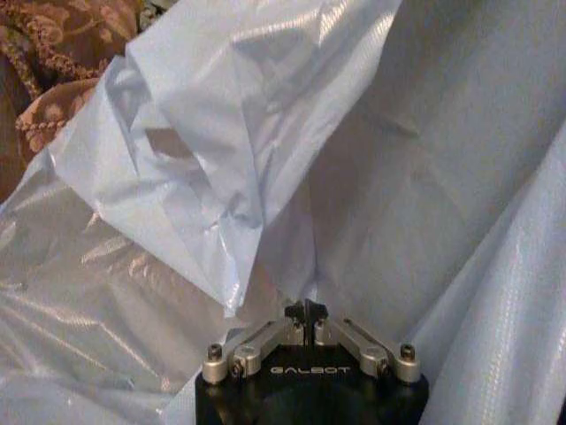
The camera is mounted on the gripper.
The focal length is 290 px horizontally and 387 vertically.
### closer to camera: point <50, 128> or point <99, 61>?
Point <50, 128>.

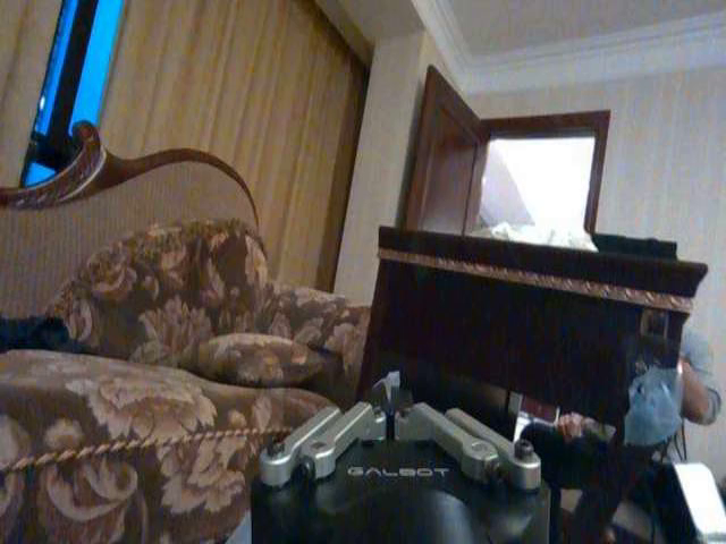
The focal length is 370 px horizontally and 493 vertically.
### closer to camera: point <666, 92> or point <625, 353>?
Point <625, 353>.

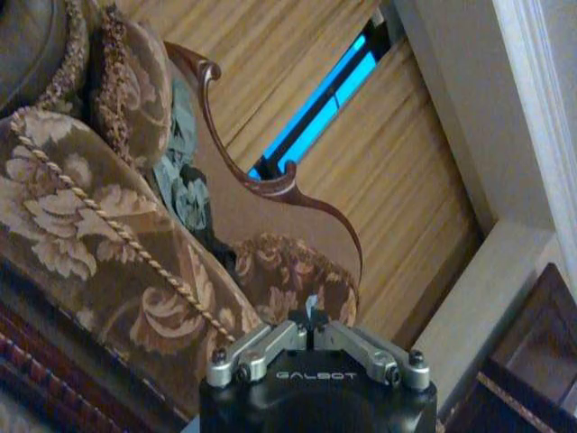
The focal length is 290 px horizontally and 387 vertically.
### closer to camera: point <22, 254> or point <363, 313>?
Point <22, 254>.

